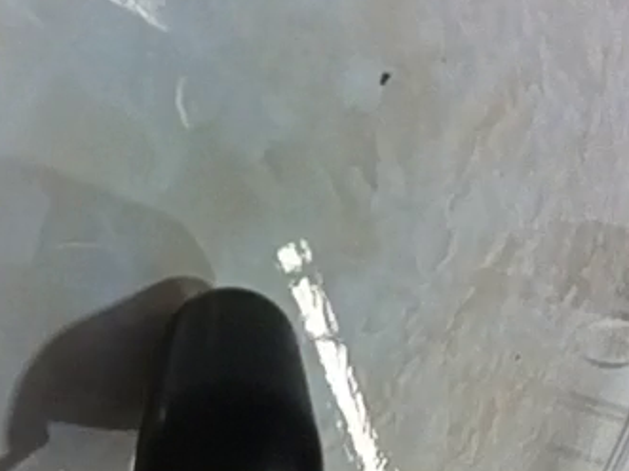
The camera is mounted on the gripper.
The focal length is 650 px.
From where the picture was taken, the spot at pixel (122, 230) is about 4 inches away.
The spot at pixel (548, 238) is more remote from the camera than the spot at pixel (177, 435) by 6 inches.
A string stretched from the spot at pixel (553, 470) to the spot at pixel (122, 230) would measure 11 inches.
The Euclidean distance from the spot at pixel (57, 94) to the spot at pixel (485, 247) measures 6 inches.
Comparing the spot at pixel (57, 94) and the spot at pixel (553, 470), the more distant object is the spot at pixel (553, 470).
